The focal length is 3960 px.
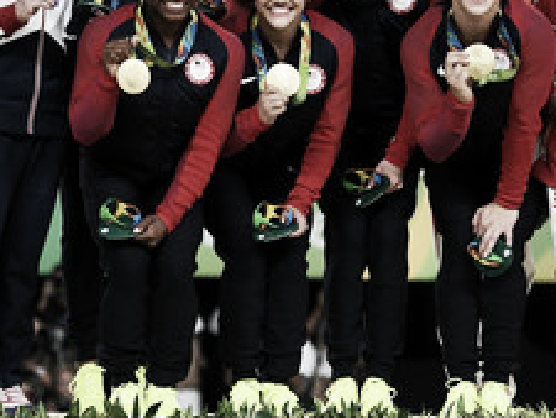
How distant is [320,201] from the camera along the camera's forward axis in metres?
14.1

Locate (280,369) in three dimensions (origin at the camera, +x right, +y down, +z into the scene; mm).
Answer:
(8, 540, 13326)

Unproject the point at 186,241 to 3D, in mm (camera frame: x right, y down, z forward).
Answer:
(-300, 105, 13008)

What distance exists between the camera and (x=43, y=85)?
13.3 metres

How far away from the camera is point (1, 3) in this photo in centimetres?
1326

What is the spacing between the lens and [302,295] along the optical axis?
1346 cm

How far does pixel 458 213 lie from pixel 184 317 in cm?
112

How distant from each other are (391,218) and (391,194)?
85 mm

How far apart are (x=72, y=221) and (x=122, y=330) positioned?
986 mm

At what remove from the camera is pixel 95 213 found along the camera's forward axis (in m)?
13.1

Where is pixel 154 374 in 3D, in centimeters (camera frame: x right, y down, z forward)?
(-41, 55, 1313)

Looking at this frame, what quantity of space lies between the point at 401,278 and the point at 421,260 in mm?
7619

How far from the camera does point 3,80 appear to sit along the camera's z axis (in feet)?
43.5

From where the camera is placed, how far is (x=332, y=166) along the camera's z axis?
530 inches

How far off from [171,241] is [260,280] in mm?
458

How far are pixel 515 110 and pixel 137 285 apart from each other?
1410 mm

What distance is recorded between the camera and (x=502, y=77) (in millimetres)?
13175

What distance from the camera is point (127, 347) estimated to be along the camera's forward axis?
42.8 feet
